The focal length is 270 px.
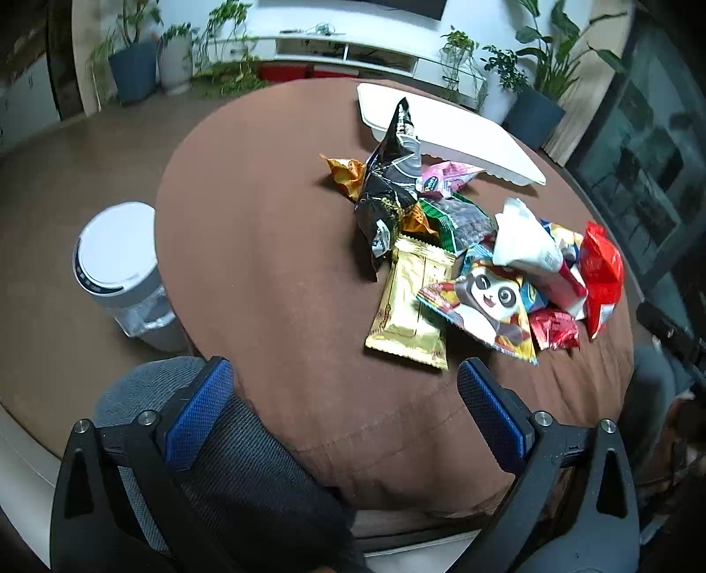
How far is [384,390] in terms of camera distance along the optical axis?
15.7 cm

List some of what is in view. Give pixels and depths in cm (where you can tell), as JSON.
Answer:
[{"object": "panda packet", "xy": [490, 304], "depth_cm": 14.6}, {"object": "brown cloth", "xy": [274, 247], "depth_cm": 20.8}, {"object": "red bag", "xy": [602, 273]}, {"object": "gold packet", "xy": [411, 304], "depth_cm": 16.6}, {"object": "black bag", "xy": [388, 190], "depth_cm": 18.2}, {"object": "white lidded bin", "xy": [119, 269], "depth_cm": 34.2}]

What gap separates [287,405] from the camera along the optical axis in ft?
0.472

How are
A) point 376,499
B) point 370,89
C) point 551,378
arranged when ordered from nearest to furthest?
point 376,499 < point 551,378 < point 370,89

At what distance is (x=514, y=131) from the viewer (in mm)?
1899

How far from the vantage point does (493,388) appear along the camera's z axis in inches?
3.13

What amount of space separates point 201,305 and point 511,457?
0.189 meters

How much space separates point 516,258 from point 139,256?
503 mm

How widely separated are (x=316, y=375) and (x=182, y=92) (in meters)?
2.467

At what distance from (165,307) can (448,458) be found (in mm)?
493

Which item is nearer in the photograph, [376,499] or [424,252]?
[376,499]

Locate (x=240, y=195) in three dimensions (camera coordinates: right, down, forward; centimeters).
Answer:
(-10.0, -8.6, 23.6)

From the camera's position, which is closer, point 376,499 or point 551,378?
point 376,499

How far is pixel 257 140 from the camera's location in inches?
11.69

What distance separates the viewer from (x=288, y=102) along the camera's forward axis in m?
0.381

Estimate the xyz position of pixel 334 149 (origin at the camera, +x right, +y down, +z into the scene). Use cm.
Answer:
(-1.5, -16.8, 30.6)

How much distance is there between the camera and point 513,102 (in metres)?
1.635

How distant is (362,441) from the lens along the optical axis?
0.457ft
